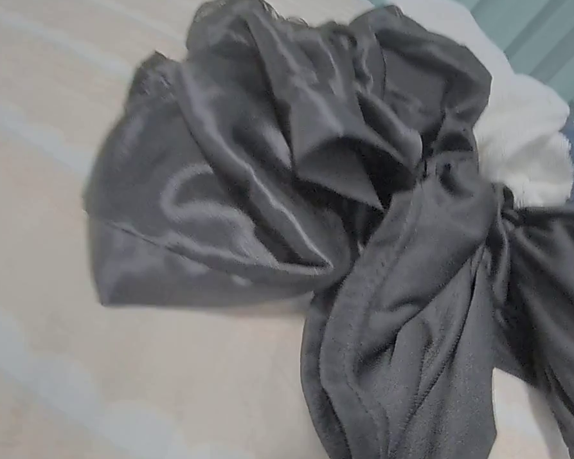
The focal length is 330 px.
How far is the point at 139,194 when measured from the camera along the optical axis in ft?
0.382

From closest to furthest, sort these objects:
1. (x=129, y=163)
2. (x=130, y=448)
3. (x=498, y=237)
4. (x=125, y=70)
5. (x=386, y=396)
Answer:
(x=130, y=448)
(x=386, y=396)
(x=129, y=163)
(x=498, y=237)
(x=125, y=70)

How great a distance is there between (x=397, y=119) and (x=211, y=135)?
81 millimetres

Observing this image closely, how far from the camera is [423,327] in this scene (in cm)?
12.3

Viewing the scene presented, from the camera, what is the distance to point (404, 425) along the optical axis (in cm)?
9.4

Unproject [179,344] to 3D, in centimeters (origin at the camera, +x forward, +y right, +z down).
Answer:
(10.6, -3.7, 3.7)

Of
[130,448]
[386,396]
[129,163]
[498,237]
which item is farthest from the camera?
[498,237]

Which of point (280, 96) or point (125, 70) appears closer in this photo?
point (280, 96)

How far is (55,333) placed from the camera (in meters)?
0.095

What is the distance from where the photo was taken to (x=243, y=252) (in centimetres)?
10.7

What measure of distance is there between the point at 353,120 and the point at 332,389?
0.093 m

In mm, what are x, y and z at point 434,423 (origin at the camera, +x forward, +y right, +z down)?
(98, 52, 69)

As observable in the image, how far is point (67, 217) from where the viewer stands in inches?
4.80

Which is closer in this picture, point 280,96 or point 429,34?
point 280,96

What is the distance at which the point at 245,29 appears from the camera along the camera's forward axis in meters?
0.158

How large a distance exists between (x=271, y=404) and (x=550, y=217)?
0.561ft

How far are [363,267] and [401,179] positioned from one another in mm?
43

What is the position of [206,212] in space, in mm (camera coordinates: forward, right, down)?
(113, -27, -6)

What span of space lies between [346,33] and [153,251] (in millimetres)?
140

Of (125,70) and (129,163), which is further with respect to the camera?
(125,70)

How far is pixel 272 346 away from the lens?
11.7cm

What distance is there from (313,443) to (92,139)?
161 mm

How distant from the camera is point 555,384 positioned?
0.119 m
